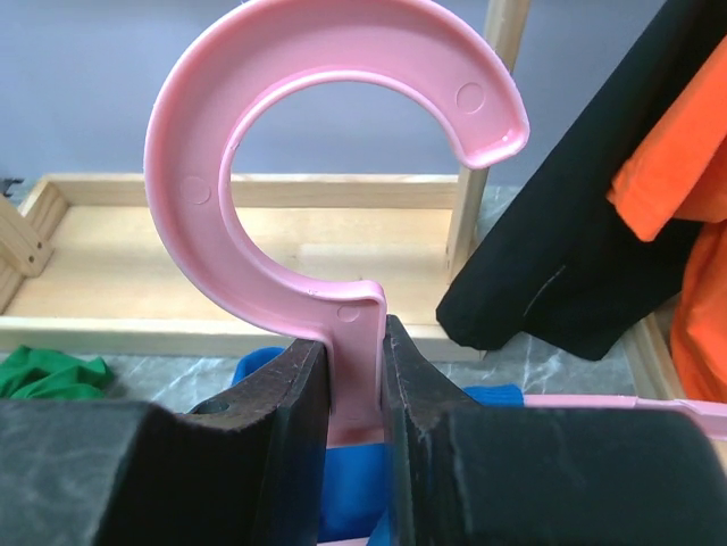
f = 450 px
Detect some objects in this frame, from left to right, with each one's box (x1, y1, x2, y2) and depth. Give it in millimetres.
green cloth: [0, 346, 114, 400], 405 mm
wooden clothes rack: [0, 0, 679, 398], 559 mm
black garment: [437, 0, 727, 359], 376 mm
orange garment: [608, 38, 727, 402], 239 mm

